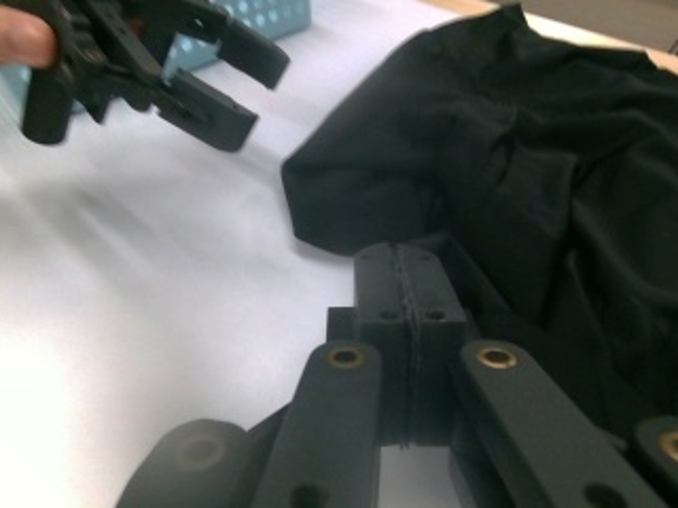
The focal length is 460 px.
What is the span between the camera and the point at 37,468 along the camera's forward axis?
18.3cm

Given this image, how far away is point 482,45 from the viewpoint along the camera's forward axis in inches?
14.79

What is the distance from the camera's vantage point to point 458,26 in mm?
395

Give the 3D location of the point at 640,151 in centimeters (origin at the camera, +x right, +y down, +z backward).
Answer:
(17.5, -5.9, -26.0)

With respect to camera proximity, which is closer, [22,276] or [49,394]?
[49,394]

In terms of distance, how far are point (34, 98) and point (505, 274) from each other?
0.869ft

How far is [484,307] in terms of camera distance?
7.80 inches

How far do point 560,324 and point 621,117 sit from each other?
0.156 meters

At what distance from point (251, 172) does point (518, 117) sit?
178mm

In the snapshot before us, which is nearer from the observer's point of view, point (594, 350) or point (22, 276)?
point (594, 350)

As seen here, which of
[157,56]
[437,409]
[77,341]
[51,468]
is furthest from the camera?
[157,56]

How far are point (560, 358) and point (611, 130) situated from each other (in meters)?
0.166

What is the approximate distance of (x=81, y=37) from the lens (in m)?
0.208

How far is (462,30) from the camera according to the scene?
0.390 metres

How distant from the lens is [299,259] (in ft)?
0.812

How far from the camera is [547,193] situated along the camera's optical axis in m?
0.232

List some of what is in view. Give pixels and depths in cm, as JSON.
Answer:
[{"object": "fabric", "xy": [590, 191], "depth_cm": 25.5}]

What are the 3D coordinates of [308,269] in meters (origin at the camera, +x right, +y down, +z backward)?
(-0.016, 0.008, -0.242)
